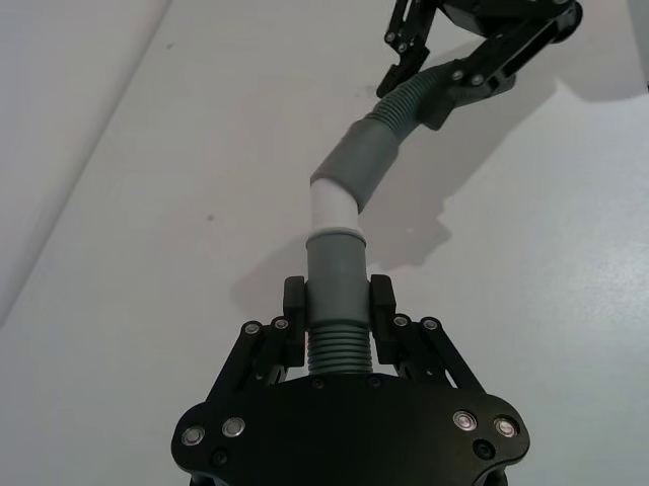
How far does the camera sit from the point at pixel (336, 295)? I need it in centimetres. A rough figure will do.
Roughly 15 cm.

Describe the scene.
Two black grippers, one at the bottom and one at the top right, hold opposite ends of a bent tube assembly. It has two grey parts with ribbed ends, with a short white section between them. Behind it is a plain pale surface with soft shadows.

Guess how far the spot at (68, 103) is from the lens. I need it in centimetres. A rough figure will do.
Roughly 40 cm.

What's the spatial distance between the point at pixel (336, 295) and the spot at (84, 179)? I need it in centimetres. A rough figure will do.
Roughly 37 cm.

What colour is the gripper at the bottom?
The gripper at the bottom is black.

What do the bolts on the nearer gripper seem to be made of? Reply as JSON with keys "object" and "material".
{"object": "bolts", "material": "metal"}

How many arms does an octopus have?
Eight arms

